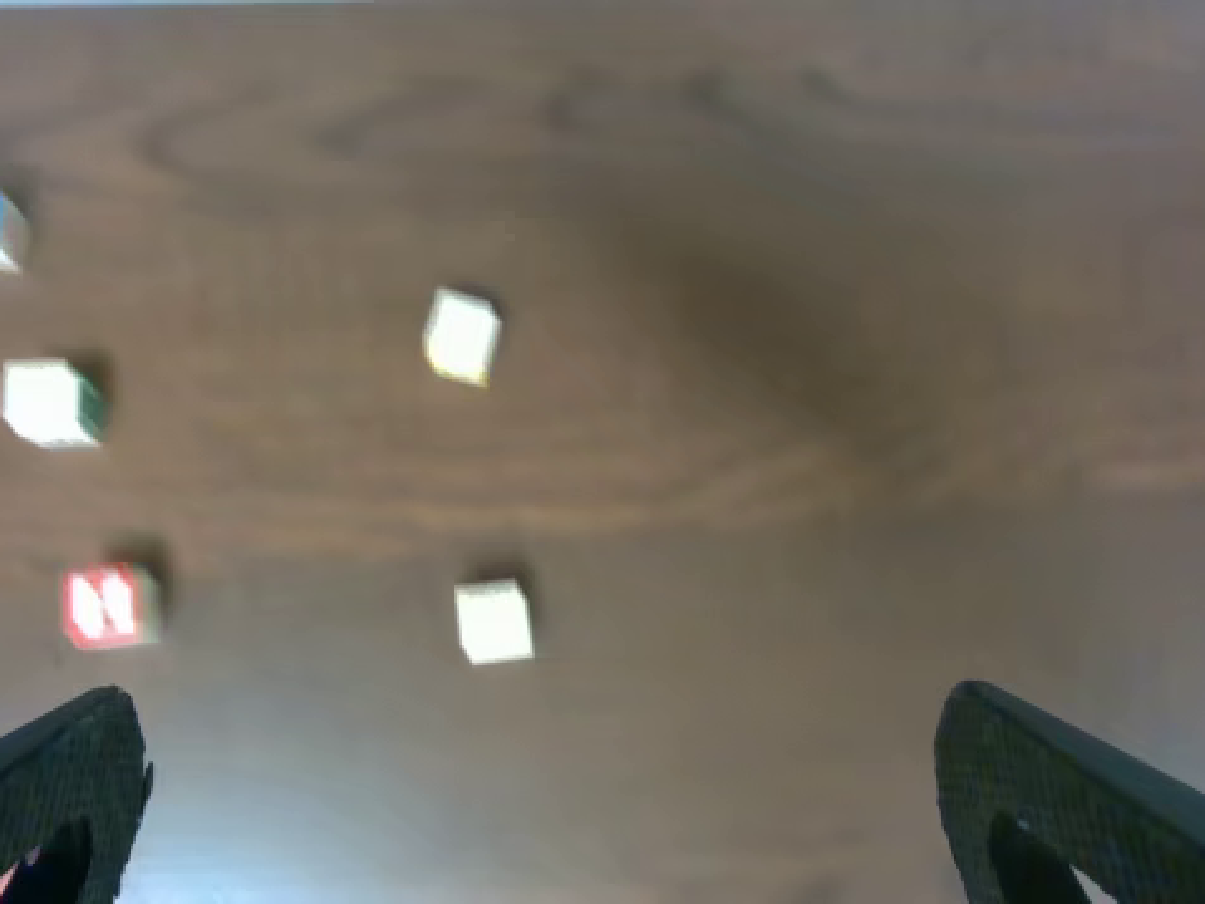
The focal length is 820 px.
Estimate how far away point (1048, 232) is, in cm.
50.4
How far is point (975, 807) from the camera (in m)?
0.083
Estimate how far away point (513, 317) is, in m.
0.462
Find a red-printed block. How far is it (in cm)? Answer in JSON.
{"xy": [114, 593], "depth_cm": 37.9}
